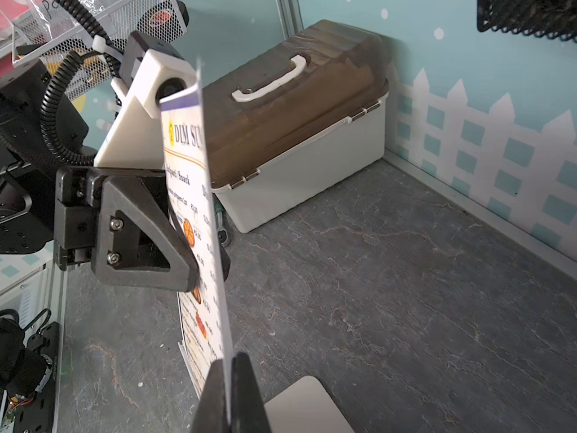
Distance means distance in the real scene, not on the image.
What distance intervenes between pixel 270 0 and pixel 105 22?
373 millimetres

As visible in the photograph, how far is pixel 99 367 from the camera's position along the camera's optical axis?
470 mm

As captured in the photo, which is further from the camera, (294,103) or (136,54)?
(294,103)

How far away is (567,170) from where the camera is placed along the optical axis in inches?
16.33

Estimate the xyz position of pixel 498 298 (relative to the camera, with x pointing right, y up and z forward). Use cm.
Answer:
(24.8, -9.3, 43.2)

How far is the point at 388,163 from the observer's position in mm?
625

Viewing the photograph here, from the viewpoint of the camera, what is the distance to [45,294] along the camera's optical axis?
603 millimetres

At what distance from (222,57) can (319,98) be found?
0.298 meters

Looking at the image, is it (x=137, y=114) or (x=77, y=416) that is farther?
(x=77, y=416)

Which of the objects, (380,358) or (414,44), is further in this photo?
(414,44)

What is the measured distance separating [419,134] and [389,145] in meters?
0.082

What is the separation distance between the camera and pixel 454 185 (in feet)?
1.870

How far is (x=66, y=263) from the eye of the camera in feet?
0.569

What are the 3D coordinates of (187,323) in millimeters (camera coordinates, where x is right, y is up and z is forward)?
(-60, -58, 168)

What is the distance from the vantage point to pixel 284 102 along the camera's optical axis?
1.515 feet

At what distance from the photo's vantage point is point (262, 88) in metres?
0.471

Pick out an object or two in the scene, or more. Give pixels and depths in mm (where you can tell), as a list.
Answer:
- toolbox (292, 127): 487 mm
- menu (199, 211)

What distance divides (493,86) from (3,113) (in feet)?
1.706
